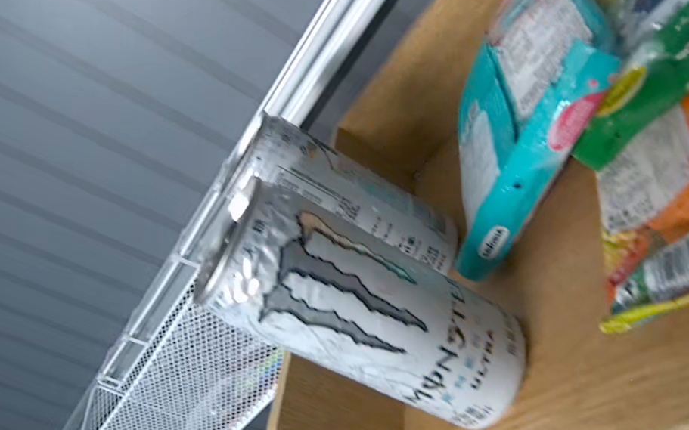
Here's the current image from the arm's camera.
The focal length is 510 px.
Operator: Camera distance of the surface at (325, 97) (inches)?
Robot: 16.2
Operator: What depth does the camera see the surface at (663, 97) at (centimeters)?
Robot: 19.1
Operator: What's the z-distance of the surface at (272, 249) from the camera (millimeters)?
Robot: 193
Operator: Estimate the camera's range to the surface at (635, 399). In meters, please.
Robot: 0.187
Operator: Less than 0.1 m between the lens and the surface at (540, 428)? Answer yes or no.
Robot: no
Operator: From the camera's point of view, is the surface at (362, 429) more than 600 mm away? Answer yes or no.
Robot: no
